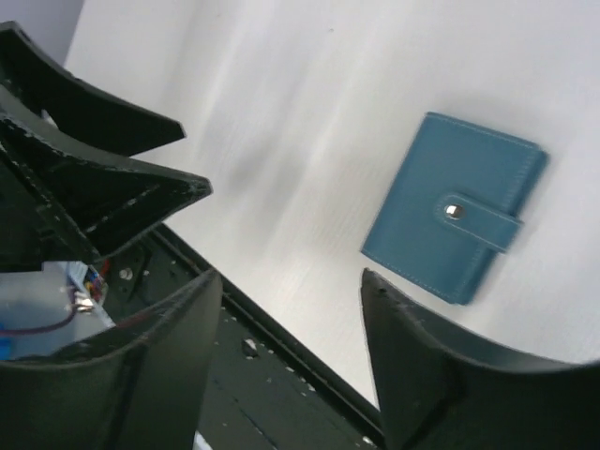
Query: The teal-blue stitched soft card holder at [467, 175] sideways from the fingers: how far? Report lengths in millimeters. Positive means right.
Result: 105
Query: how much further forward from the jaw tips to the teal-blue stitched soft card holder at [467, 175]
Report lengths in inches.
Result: 3.3
